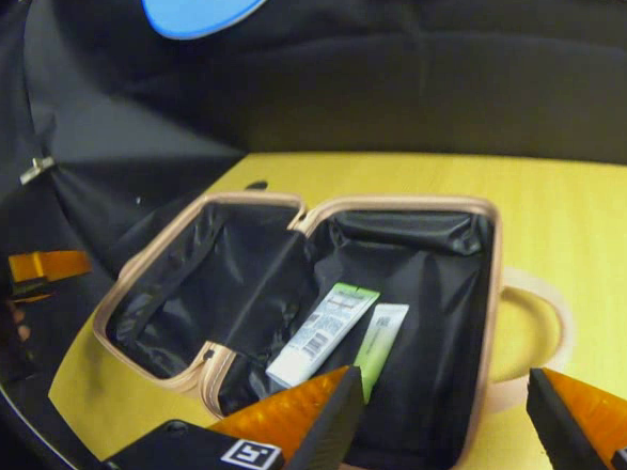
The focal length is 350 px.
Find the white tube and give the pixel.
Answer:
(317, 334)

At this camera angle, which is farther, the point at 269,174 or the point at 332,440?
the point at 269,174

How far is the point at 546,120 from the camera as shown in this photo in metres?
0.369

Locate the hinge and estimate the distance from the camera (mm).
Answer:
(303, 216), 429 mm

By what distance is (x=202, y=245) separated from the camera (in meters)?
0.471

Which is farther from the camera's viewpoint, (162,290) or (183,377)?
(162,290)

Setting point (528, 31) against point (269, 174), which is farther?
point (269, 174)

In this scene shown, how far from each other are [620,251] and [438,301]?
23.4cm

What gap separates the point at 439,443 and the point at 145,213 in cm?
66.8

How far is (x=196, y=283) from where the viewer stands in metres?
0.413

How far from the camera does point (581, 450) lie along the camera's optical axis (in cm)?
5.6

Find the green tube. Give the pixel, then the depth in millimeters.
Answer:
(381, 337), 310 millimeters

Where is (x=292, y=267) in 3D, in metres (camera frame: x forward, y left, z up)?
(0.380, 0.025, -0.040)

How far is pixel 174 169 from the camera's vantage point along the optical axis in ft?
2.402

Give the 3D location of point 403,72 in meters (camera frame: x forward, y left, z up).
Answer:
(0.404, -0.104, 0.251)

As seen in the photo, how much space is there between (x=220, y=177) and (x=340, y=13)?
0.469 meters

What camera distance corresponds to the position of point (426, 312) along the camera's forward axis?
318 millimetres

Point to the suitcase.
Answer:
(436, 431)

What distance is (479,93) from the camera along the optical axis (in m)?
0.384

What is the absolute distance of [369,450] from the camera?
227 mm

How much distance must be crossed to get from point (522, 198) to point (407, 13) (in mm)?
329
